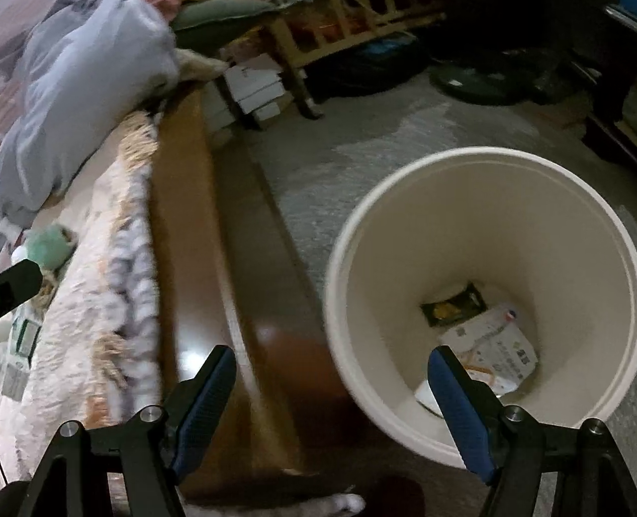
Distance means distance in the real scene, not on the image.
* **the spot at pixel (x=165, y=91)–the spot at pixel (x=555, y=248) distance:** 21.3 in
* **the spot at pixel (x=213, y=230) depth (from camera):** 7.7 in
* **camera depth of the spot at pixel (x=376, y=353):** 10.8 in
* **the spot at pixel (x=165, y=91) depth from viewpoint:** 14.4 in
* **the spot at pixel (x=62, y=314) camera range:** 8.2 in
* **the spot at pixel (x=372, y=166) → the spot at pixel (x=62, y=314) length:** 29.6 in
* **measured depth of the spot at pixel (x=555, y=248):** 10.2 in
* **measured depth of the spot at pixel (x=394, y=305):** 14.1 in
